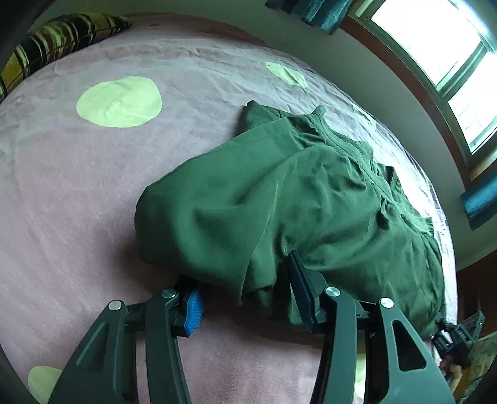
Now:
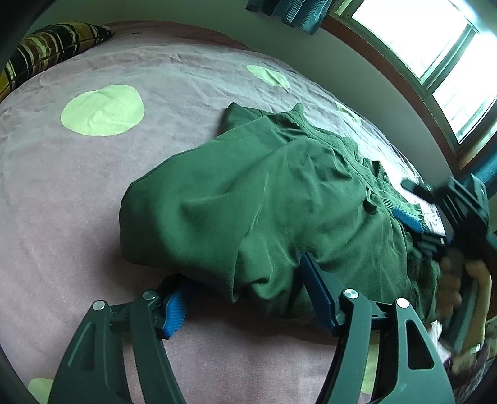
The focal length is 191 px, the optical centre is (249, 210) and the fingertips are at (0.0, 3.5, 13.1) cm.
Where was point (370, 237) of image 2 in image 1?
[377, 252]
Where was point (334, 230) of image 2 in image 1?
[339, 241]
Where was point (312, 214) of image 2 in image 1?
[319, 224]
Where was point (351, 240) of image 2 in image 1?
[357, 253]
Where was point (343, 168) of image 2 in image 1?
[357, 177]
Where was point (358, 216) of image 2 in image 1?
[369, 228]
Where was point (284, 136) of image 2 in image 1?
[301, 141]
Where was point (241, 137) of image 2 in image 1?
[259, 139]
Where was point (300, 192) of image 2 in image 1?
[309, 200]
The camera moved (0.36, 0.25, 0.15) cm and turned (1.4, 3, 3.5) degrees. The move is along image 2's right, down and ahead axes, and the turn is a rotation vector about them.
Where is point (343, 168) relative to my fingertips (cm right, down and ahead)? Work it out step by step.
Same point in image 1: (357, 177)
Lens distortion: too large to triangulate
Estimated depth ≈ 16.6 cm
Right of the camera ≈ 9.1 cm
Down from the camera ≈ -4.1 cm
From the fingertips = (right, down, depth) - fingertips = (9.1, -4.1, 16.6) - (0.0, 3.5, 13.1) = (9.1, -7.6, 3.5) cm
Between the fingers? no
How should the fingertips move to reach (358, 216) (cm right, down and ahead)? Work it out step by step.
Same point in image 1: (369, 228)
Lens distortion: too large to triangulate
Estimated depth ≈ 14.0 cm
Right of the camera ≈ 9.1 cm
Down from the camera ≈ 0.5 cm
From the fingertips = (right, down, depth) - fingertips = (9.1, 0.5, 14.0) - (0.0, 3.5, 13.1) = (9.1, -3.0, 0.9) cm
Between the fingers? no
